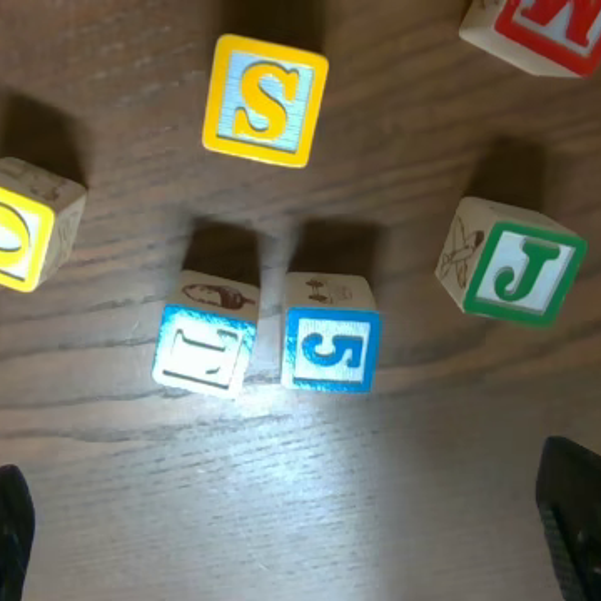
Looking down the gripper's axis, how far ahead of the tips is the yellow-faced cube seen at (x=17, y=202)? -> 8.2 cm
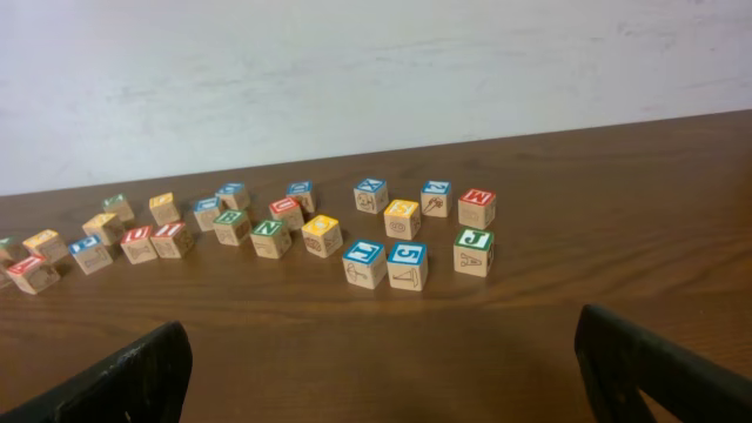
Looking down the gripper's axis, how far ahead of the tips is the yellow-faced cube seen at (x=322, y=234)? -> 26.8 cm
